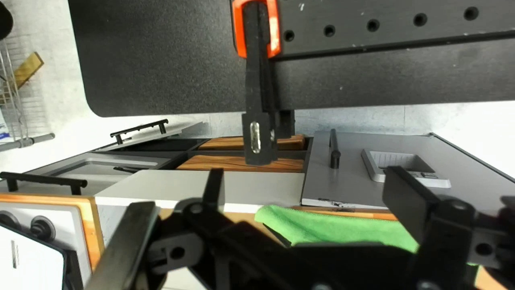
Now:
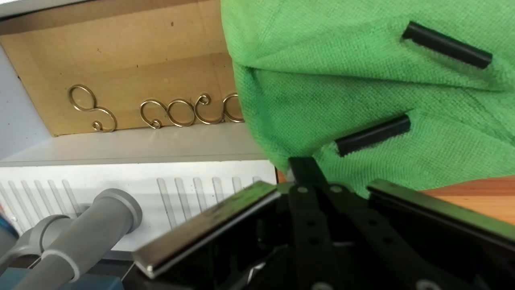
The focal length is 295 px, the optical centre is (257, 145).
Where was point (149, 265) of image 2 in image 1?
on the gripper
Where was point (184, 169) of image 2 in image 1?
out of view
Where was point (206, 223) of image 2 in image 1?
on the gripper
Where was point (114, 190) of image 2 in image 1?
out of view
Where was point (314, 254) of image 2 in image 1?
on the gripper
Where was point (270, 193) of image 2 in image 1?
on the gripper
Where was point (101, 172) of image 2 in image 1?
out of view
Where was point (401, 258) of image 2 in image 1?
on the gripper
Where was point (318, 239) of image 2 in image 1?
on the gripper
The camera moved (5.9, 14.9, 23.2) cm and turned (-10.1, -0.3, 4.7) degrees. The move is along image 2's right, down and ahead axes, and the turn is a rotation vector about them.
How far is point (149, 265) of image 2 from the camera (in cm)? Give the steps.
In image 1: it moves with the camera, so can't triangulate
Depth ~ 8.1 cm
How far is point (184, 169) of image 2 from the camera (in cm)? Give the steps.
In image 1: out of view, so can't triangulate
Depth ~ 26.4 cm
